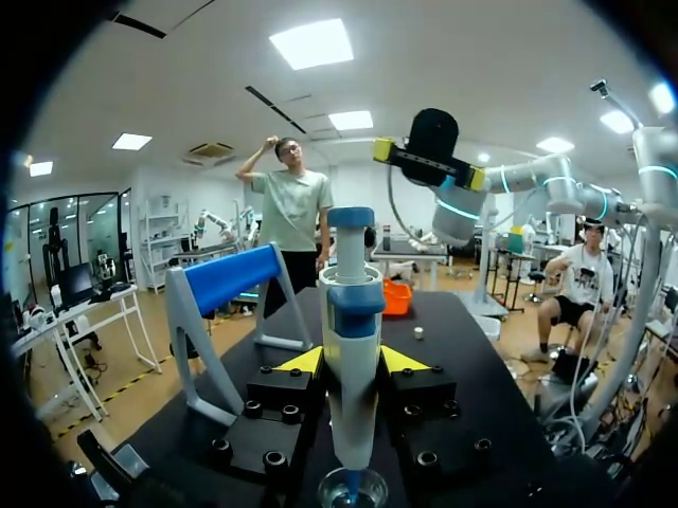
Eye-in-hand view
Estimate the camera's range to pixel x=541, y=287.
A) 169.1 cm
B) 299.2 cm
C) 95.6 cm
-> B
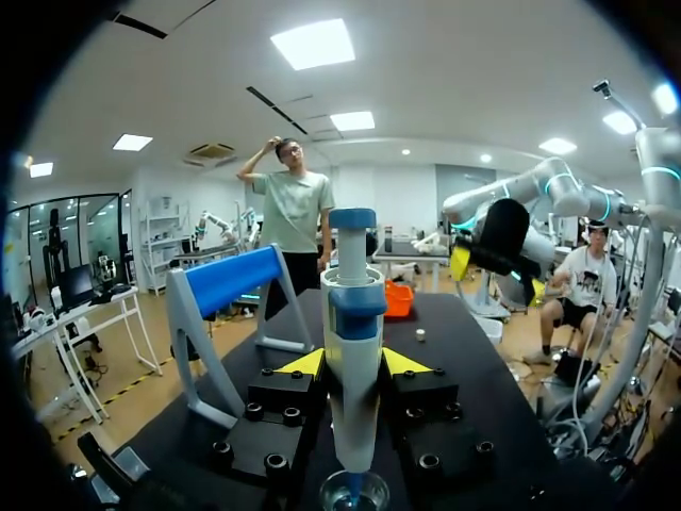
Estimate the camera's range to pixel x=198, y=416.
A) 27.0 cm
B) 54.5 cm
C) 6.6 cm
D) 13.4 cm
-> A
